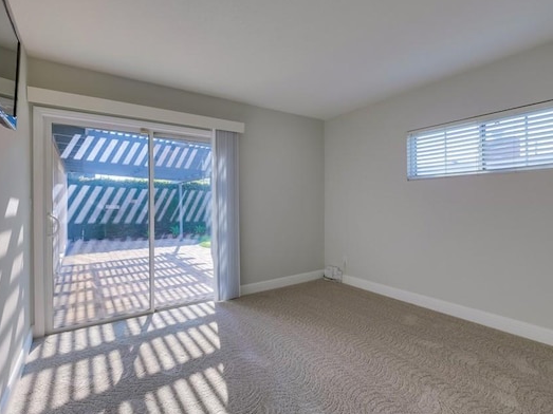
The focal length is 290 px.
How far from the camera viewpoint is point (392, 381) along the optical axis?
6.36 ft

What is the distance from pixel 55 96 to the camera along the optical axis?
261cm

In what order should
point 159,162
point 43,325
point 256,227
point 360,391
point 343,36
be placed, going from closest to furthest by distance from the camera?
point 360,391 < point 343,36 < point 43,325 < point 159,162 < point 256,227

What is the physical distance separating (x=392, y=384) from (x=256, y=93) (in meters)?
3.14

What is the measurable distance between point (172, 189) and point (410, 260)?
115 inches

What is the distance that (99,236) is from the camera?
2.99m

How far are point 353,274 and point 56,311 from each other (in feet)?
11.4

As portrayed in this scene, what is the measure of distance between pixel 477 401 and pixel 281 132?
11.5 feet

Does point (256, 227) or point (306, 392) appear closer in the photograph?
point (306, 392)

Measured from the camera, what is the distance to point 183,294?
11.7 feet

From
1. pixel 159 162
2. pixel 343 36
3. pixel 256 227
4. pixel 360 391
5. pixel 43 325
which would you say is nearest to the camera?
pixel 360 391

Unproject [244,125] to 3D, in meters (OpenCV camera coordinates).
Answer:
(-0.41, -1.08, 3.80)

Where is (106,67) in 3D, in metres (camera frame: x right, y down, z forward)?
(-1.62, -1.34, 2.78)

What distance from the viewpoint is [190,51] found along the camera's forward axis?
2.48 meters

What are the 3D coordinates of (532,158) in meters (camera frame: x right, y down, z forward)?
(2.23, -0.42, 2.47)

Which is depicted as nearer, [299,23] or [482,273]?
[299,23]

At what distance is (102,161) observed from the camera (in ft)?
9.76

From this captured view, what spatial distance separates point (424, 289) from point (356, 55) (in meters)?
2.60

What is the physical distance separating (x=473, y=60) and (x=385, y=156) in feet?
4.38

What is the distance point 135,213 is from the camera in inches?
124

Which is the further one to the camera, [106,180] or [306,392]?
[106,180]

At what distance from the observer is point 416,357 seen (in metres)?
2.23

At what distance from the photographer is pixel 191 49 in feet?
8.01
